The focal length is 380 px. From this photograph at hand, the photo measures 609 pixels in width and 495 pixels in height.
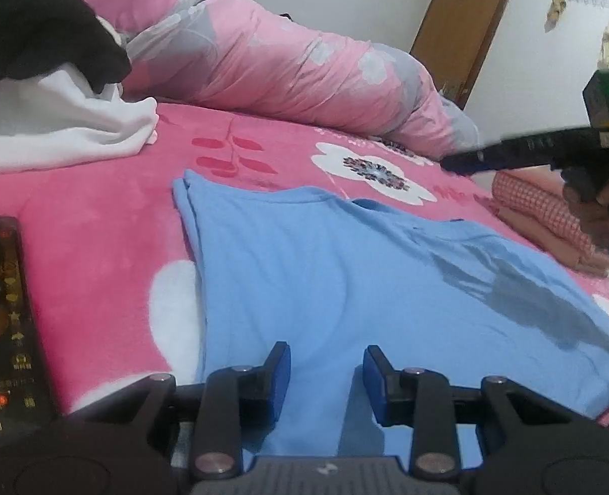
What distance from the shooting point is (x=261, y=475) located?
5.7cm

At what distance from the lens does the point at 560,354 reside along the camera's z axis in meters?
0.23

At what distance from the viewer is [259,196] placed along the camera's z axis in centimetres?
29.7

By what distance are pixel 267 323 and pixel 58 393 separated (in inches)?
3.80

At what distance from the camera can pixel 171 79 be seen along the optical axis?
1.930 feet

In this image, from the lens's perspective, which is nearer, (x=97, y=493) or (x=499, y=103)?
(x=97, y=493)

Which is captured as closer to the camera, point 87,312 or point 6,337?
point 6,337

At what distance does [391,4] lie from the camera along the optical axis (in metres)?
2.44

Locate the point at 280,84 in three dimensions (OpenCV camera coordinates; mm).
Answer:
(-51, -324, 697)

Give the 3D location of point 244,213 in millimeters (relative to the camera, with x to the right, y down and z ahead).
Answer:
(-42, -24, 261)

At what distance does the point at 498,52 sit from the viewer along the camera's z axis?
186.4cm

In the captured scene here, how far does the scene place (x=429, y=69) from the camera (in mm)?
2403

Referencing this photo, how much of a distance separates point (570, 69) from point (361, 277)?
1.99 meters

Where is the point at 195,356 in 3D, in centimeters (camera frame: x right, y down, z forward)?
(-4.4, 4.3, 14.3)

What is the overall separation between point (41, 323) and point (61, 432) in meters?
0.09

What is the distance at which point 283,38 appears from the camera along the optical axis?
2.197 feet

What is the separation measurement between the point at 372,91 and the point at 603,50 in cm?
144.9

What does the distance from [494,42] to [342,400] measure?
251.0 centimetres

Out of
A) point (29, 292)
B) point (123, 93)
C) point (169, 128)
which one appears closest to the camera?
point (29, 292)

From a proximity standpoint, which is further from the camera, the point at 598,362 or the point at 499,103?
the point at 499,103

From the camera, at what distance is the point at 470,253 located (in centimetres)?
33.8

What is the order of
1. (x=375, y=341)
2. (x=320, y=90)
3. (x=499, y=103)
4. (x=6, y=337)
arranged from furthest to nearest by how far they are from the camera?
(x=499, y=103), (x=320, y=90), (x=375, y=341), (x=6, y=337)

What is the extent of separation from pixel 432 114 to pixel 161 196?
0.98 metres
